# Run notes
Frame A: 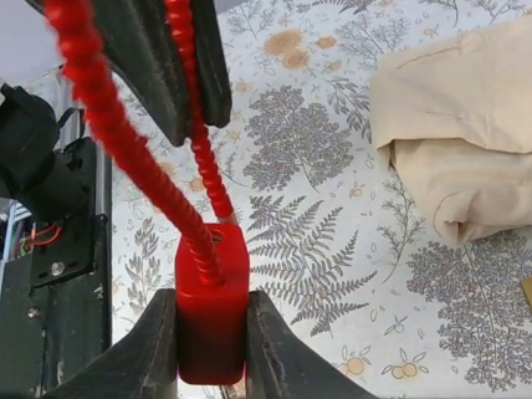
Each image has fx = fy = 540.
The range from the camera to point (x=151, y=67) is 12 centimeters.
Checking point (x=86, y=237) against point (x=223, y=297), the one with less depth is point (x=223, y=297).
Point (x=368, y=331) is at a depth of 40 centimeters.
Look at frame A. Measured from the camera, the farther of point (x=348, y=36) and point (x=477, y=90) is point (x=348, y=36).
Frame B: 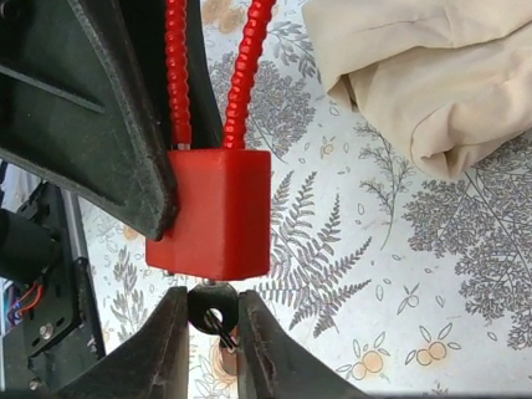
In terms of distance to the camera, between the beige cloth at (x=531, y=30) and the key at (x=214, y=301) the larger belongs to the beige cloth.
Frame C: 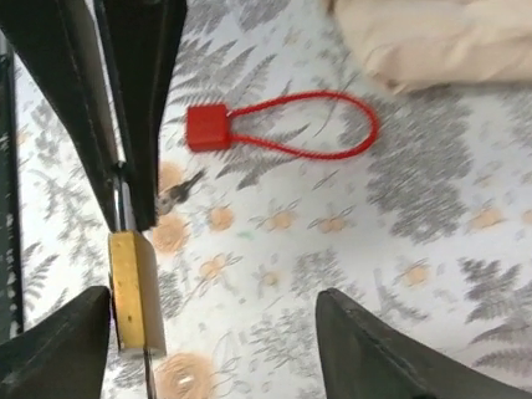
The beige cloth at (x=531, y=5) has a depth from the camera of 36 centimeters.
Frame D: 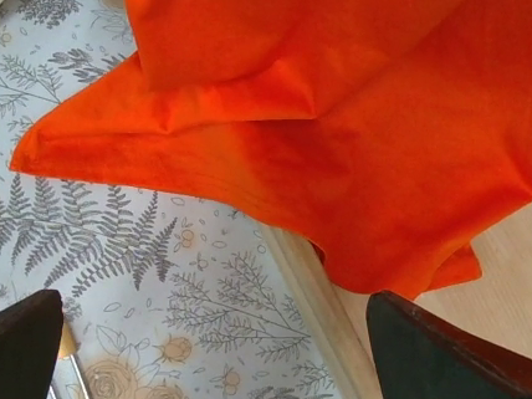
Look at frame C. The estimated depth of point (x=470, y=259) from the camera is 34 centimeters.
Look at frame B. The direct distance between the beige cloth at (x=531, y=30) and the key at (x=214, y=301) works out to 25 centimeters.
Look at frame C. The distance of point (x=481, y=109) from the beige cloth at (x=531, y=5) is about 7 centimeters.
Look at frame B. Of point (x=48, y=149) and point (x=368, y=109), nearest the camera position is point (x=48, y=149).
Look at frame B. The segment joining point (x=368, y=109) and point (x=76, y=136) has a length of 24 centimeters.
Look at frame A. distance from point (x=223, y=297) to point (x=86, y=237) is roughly 44 centimeters
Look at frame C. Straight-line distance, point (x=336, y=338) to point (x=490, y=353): 23 centimeters.
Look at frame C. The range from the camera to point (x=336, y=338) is 13 centimeters.
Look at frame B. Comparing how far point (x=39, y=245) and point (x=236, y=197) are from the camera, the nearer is point (x=236, y=197).
